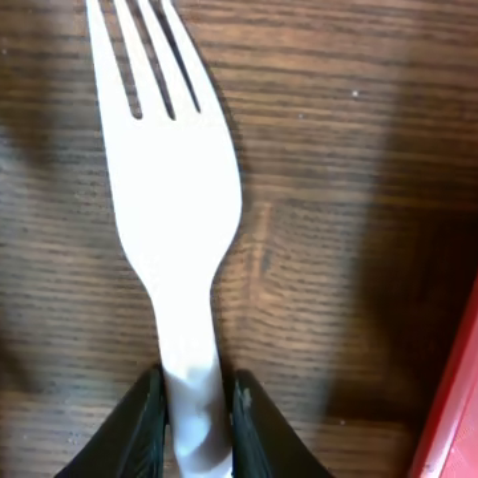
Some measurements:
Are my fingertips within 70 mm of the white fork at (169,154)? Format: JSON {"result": true}
